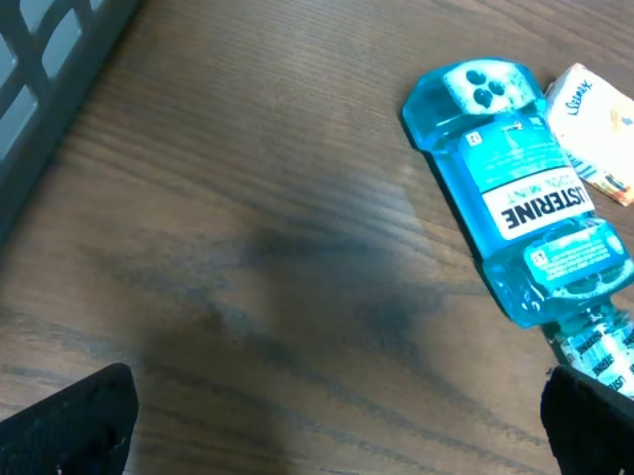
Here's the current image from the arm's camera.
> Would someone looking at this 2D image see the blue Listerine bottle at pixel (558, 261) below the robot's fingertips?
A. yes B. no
B
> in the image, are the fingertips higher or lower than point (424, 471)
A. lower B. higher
B
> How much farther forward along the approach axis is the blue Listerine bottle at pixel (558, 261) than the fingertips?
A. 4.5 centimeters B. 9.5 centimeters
B
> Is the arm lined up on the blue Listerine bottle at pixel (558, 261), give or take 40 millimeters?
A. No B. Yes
A
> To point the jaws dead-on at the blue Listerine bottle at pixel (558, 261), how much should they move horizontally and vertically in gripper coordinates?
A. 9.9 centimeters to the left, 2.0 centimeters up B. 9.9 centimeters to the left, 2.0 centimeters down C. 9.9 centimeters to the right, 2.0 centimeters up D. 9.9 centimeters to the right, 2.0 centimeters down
D
